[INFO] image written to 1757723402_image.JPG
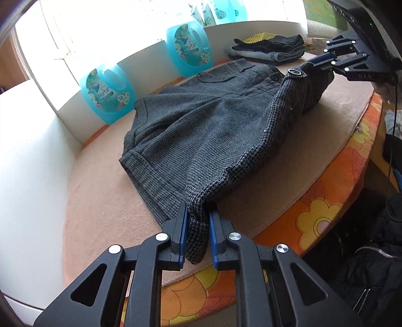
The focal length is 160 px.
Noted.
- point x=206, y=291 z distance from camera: 12 centimetres
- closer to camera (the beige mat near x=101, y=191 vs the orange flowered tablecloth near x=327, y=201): the orange flowered tablecloth
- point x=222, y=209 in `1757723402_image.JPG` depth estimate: 17 centimetres
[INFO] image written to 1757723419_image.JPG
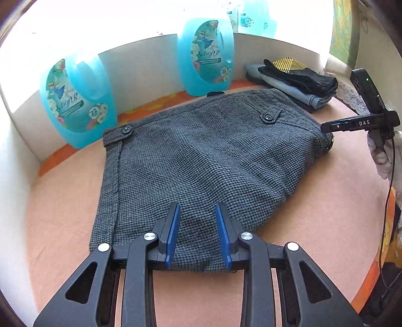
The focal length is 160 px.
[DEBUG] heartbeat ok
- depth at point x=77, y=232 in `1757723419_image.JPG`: 16 centimetres
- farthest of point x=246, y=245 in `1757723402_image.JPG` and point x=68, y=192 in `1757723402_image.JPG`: point x=68, y=192 in `1757723402_image.JPG`
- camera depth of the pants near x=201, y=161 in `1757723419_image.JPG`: 18 centimetres
